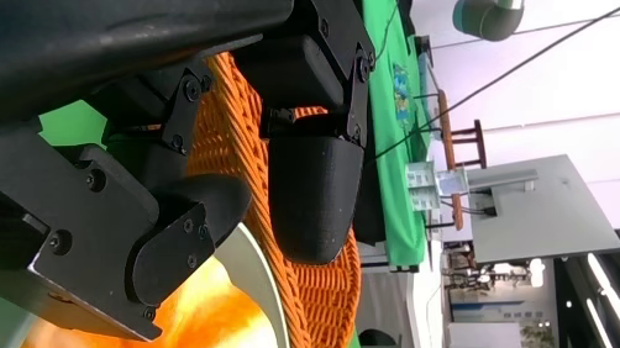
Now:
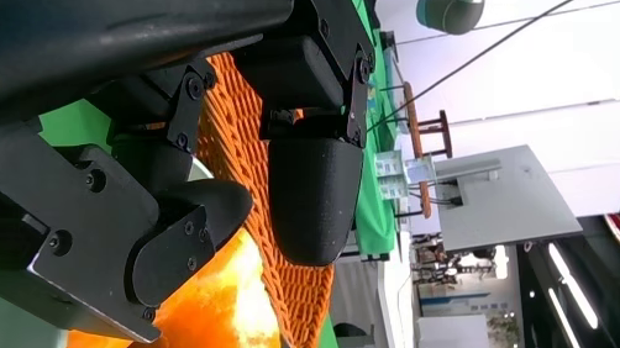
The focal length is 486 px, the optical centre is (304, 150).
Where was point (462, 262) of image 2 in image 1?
[496, 269]
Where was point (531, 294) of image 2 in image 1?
[568, 304]
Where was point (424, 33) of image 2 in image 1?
[459, 39]
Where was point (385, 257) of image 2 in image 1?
[415, 269]
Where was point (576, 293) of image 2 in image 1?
[616, 305]
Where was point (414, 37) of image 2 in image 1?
[448, 42]
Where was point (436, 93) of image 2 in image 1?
[476, 102]
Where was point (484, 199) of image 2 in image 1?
[519, 209]
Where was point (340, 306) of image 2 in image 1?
[368, 312]
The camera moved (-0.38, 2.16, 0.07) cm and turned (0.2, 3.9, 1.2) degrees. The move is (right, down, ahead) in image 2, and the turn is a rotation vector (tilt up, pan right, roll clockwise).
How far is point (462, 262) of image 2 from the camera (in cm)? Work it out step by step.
In image 1: (496, 269)
Lens distortion: small
With the camera's turn undone = (496, 269) rotated by (-0.2, -3.9, -1.2) degrees = (461, 264)
Disparity in y = 264 - 262 = 2 px, too small to triangulate
Estimated depth: about 483.7 cm
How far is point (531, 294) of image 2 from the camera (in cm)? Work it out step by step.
In image 1: (568, 304)
Lens distortion: small
With the camera's turn undone = (568, 304) rotated by (-0.2, -3.9, -1.2) degrees = (530, 296)
Disparity in y = 296 - 294 = 2 px, too small to triangulate
Estimated depth: about 486.8 cm
